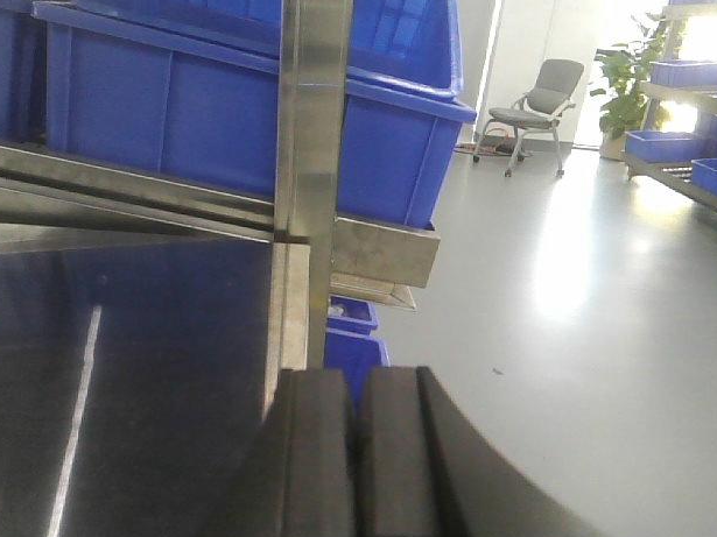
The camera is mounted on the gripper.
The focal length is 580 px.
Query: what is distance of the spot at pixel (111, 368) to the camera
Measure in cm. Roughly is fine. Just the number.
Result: 37
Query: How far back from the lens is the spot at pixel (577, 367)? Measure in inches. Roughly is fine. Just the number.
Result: 86
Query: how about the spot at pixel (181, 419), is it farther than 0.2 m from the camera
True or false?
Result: True
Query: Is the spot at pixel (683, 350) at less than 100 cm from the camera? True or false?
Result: False
